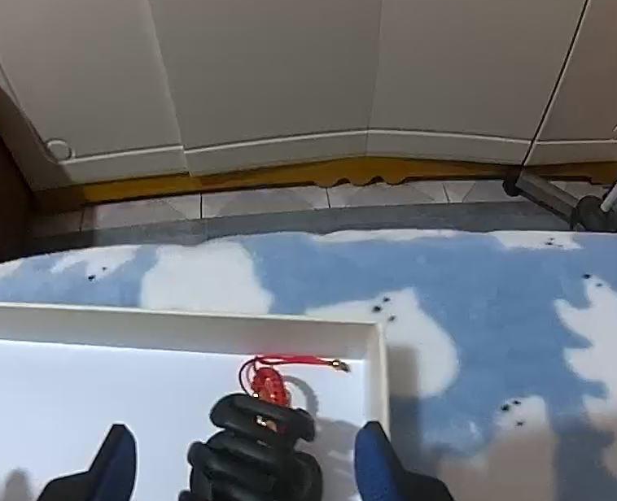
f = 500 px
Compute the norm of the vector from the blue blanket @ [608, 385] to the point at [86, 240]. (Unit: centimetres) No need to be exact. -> About 116 cm apart.
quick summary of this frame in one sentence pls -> Two dark-tipped gripper fingers reach over a shallow white box holding a black coiled-looking object and a red corded item, on a blue and white patterned fabric in front of pale panels.
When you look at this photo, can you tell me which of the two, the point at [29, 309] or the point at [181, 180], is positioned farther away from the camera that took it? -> The point at [181, 180] is farther.
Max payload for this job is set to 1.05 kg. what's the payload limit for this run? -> 1.05 kg
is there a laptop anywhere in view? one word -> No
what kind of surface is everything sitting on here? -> A soft blue fabric with white animal-like shapes on it.
